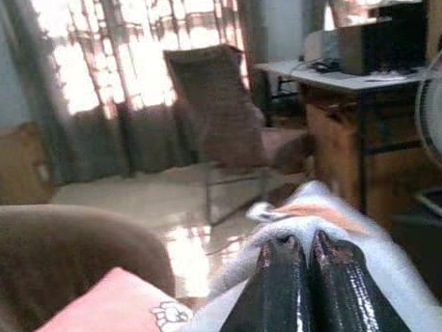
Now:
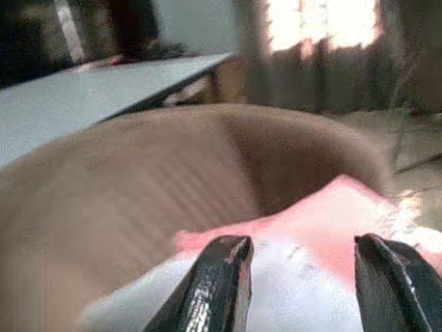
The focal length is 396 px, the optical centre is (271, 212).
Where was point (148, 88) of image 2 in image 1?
out of view
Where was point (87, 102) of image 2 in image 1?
out of view
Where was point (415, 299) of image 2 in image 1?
on the gripper
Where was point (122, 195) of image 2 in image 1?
out of view
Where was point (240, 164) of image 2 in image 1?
out of view
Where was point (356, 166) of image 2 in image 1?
[124, 255]
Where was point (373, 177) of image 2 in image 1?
[145, 262]
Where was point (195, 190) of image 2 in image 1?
out of view
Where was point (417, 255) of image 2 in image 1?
on the gripper
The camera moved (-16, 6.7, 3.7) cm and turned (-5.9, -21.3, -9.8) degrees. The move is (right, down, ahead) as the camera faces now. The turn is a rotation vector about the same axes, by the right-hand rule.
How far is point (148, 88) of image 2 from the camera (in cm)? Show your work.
Same point in image 1: out of view, so can't triangulate
Depth ~ 99.4 cm
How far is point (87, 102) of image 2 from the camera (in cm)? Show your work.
Same point in image 1: out of view, so can't triangulate
Depth ~ 92.0 cm
